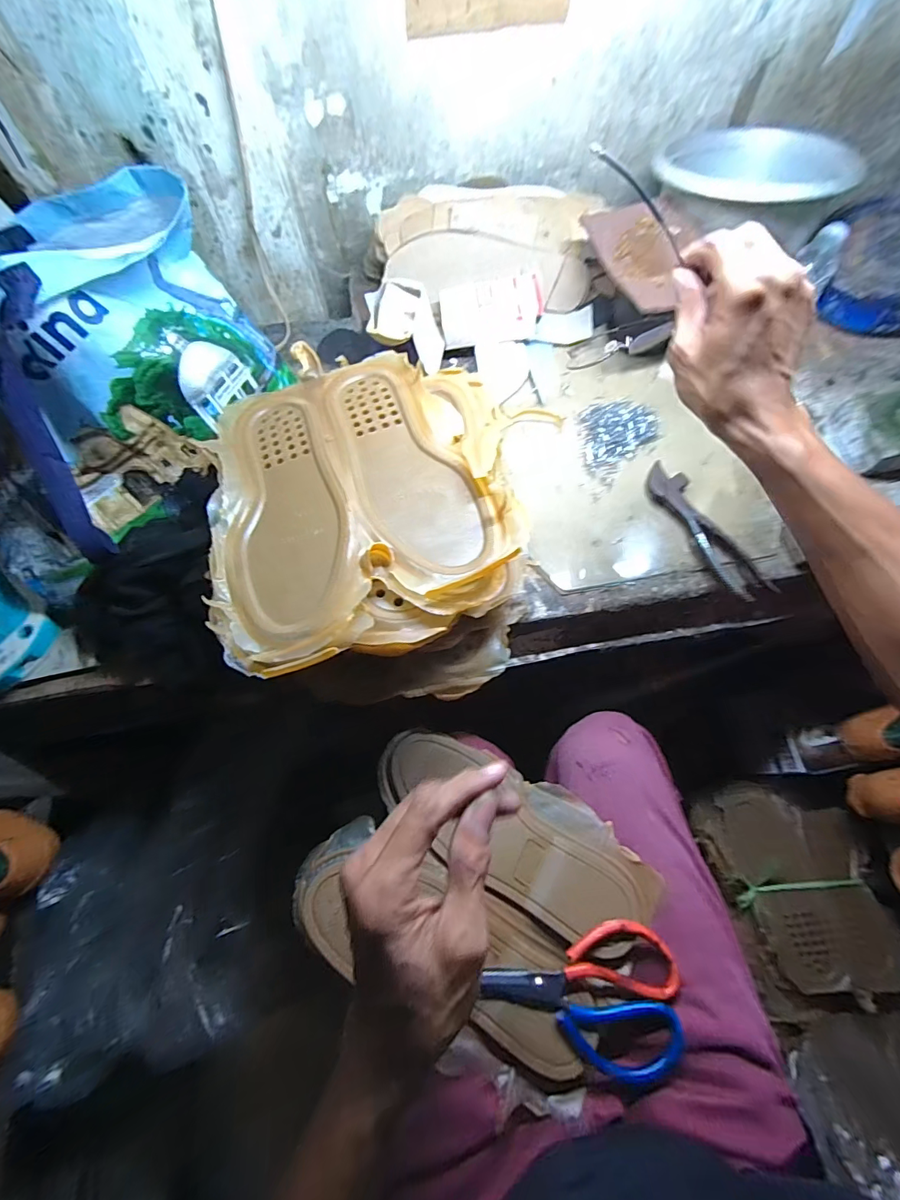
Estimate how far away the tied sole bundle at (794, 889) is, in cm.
77.8
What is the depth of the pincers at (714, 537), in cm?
50.8
